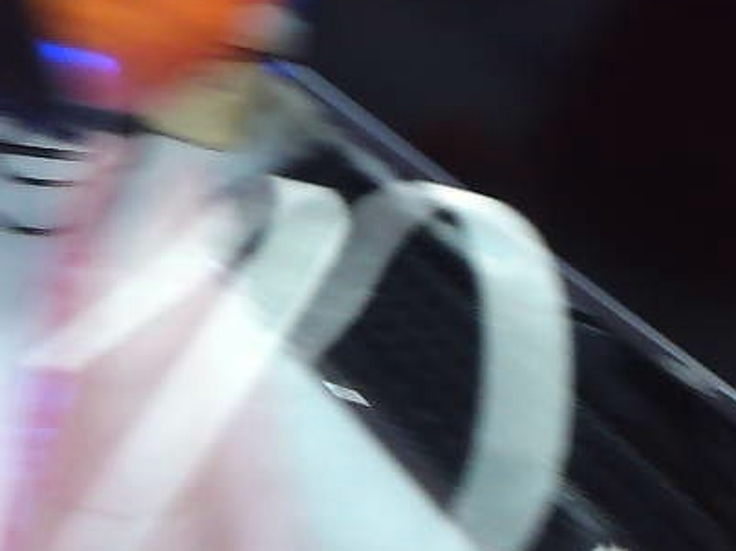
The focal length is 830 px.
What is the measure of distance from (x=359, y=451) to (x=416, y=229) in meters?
0.174

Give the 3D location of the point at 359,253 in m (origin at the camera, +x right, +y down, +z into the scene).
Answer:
(-0.006, -0.015, 0.585)

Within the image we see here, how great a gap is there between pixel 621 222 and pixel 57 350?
1.122 ft

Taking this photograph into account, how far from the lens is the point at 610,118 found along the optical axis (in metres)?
0.405

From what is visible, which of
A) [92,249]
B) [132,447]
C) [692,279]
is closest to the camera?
[692,279]

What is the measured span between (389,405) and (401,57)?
20.6 cm

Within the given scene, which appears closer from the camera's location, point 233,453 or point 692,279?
point 692,279

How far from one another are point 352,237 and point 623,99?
24.4 cm

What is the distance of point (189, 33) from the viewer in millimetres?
189

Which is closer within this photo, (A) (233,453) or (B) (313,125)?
(A) (233,453)

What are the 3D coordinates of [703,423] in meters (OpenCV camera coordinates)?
(0.216, 0.095, 0.536)

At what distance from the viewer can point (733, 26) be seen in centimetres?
35.0

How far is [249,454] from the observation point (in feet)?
1.647

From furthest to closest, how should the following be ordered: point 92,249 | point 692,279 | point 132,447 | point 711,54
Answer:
1. point 92,249
2. point 132,447
3. point 692,279
4. point 711,54

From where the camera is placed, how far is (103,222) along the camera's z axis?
59.6 centimetres

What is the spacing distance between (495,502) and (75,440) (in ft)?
0.798

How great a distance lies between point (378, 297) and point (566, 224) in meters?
0.155

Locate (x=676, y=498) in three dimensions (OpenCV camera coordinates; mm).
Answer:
(183, 132, 495)

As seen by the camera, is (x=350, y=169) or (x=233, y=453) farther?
(x=350, y=169)

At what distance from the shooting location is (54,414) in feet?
1.603

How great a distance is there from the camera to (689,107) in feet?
1.241

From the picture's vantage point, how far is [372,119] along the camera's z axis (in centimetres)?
50.8

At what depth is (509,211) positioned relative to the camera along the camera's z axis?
1.551 ft
